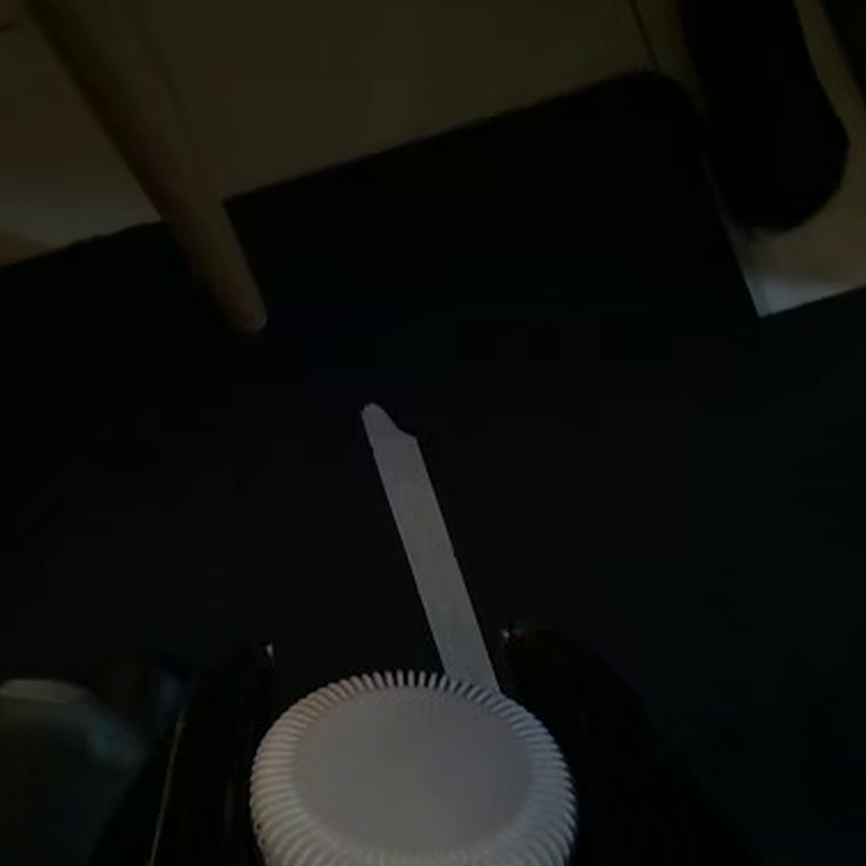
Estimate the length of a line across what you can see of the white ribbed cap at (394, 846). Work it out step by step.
Real span ~ 2.3 cm
Endpoints: (262, 846), (569, 846)
Span in pixels = 569 - 262 = 307 px
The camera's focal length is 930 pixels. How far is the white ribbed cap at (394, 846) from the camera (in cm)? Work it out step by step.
Distance = focal length * real span / span in pixels = 930 * 2.3 / 307 = 7.0 cm
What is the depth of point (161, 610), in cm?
63.2
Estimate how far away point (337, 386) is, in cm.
64.2
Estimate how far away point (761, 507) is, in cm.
63.2
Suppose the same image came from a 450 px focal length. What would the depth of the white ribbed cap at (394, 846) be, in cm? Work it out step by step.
Distance = focal length * real span / span in pixels = 450 * 2.3 / 307 = 3.4 cm
